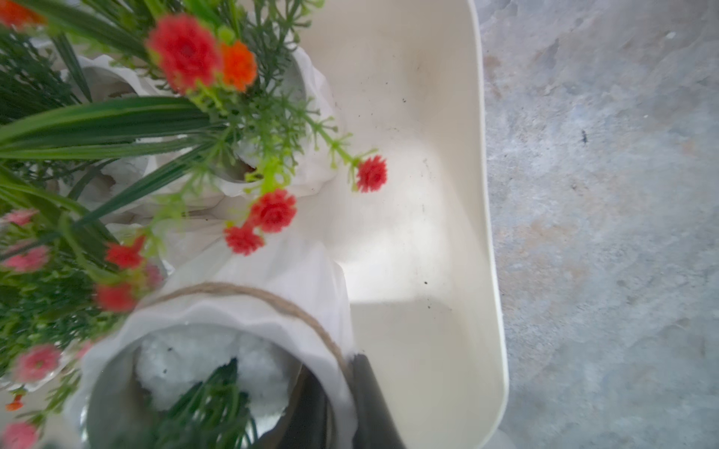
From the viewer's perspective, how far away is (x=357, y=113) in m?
0.18

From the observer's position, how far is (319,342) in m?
0.07

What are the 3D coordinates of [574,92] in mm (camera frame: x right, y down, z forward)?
(149, -79, 162)

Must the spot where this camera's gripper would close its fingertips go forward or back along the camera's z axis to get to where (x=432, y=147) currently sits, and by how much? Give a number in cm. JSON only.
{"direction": "forward", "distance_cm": 7.8}

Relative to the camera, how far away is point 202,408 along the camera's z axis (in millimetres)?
82

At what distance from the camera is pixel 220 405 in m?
0.08

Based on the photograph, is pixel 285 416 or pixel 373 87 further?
pixel 373 87

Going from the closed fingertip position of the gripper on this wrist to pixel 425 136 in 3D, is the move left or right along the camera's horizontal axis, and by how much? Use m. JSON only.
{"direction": "right", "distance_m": 0.055}

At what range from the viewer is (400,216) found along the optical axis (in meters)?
0.18

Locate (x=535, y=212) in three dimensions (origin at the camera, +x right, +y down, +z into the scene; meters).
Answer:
(0.130, -0.007, 0.171)

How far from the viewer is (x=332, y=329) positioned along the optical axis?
8.8cm

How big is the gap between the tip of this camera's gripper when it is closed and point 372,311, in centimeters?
9.4

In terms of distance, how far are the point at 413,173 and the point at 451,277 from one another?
0.07 m

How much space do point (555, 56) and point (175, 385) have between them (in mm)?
258

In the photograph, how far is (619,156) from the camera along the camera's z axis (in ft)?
0.53

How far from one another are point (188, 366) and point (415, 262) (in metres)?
0.14

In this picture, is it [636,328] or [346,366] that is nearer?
[346,366]

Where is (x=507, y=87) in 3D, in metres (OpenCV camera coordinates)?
(0.108, -0.085, 0.167)

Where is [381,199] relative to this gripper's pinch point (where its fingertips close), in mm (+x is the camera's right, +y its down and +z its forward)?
(26, -67, 84)

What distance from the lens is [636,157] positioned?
16.0 centimetres

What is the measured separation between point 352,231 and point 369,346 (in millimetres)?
80

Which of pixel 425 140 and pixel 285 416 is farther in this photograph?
pixel 425 140

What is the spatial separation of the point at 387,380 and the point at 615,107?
0.23 metres

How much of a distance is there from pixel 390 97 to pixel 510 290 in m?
0.15

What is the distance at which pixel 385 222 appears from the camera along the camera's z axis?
181 millimetres
